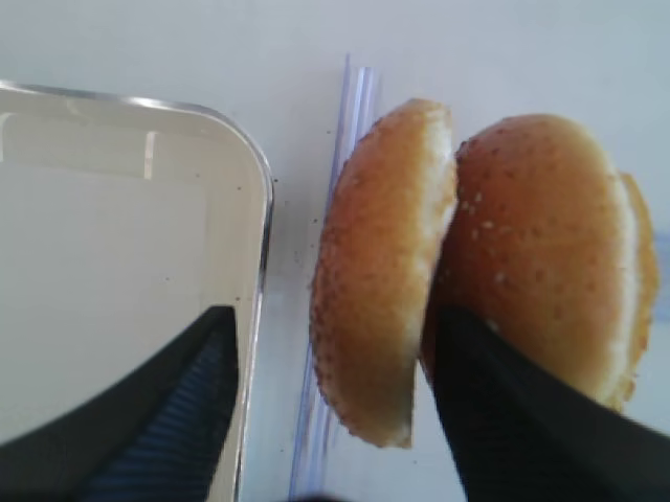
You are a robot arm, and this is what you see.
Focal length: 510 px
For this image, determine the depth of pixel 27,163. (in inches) 7.8
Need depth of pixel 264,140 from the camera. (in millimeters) 196
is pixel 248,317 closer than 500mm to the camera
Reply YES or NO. YES
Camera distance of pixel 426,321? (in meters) 0.130
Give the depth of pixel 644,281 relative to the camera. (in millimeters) 102
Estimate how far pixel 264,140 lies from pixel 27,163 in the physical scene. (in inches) 3.6
